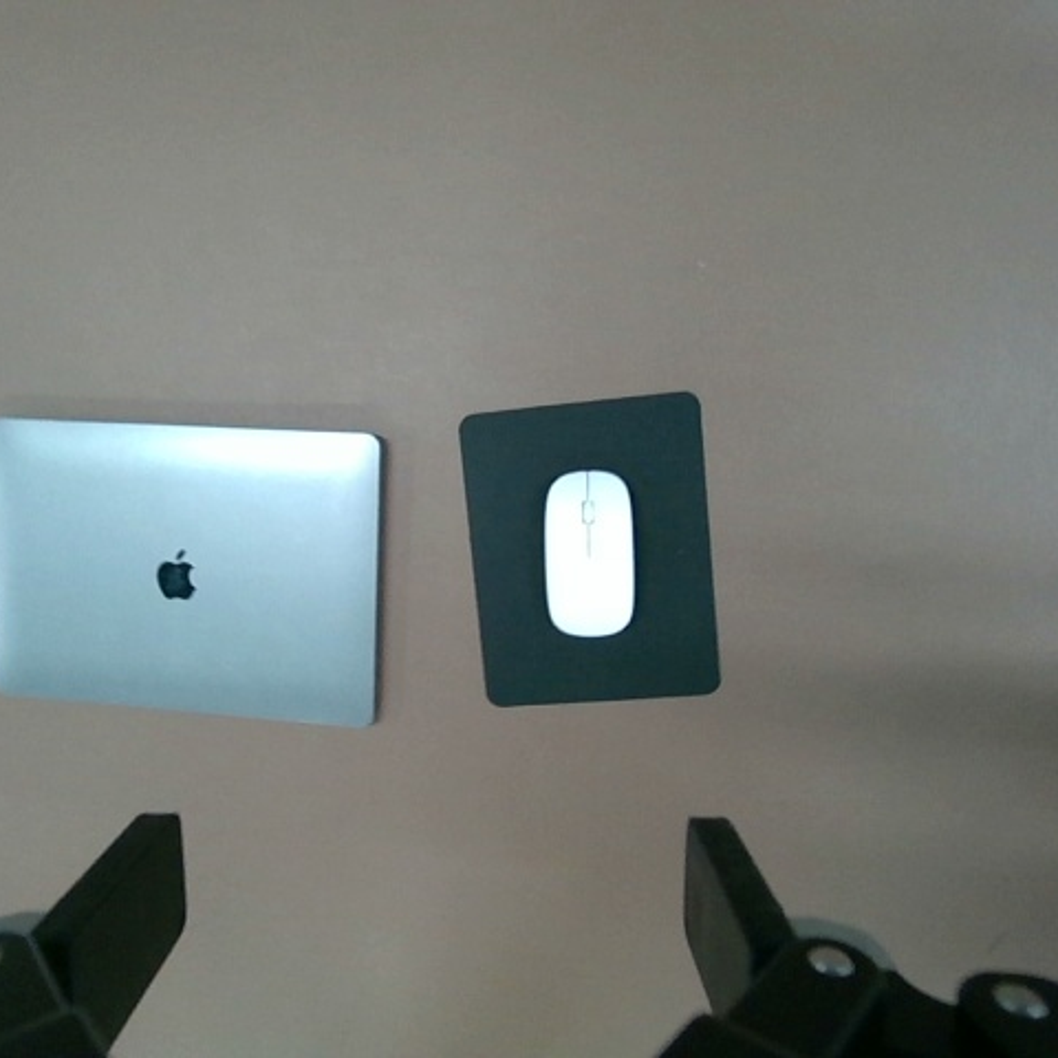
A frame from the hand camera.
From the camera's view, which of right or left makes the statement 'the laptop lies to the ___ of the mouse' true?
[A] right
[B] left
B
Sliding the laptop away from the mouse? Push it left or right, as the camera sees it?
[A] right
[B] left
B
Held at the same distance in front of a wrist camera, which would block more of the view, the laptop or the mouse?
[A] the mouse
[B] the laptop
B
